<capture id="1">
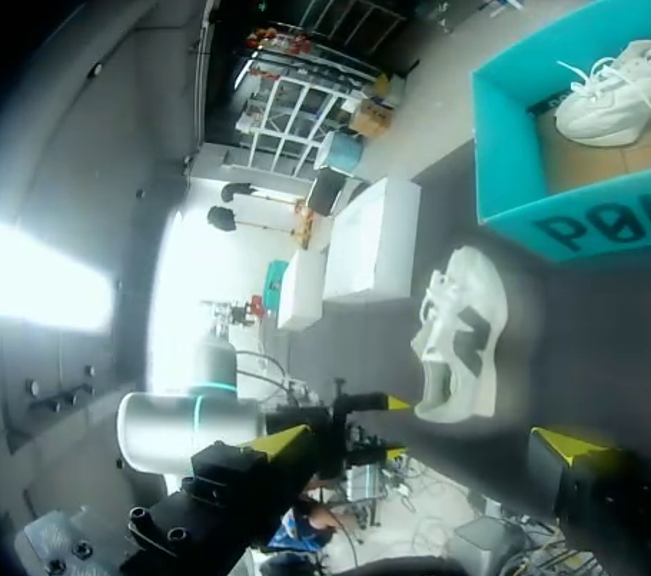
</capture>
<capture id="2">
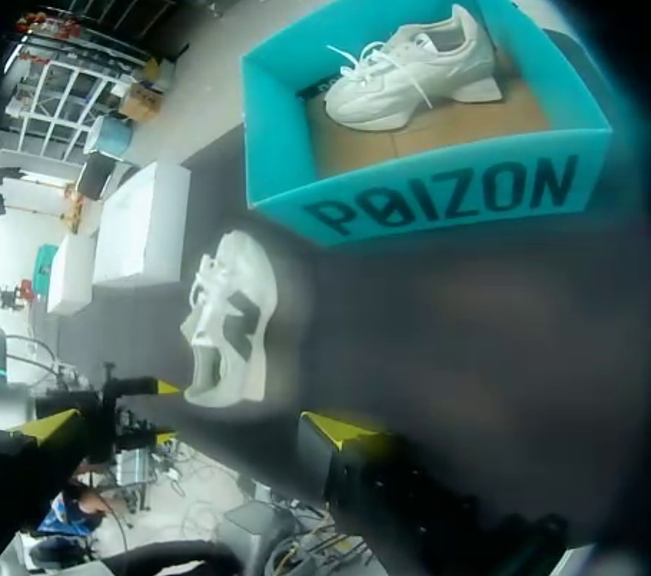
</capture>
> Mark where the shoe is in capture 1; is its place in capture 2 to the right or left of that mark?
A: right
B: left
B
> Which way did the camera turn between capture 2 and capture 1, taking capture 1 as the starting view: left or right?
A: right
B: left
A
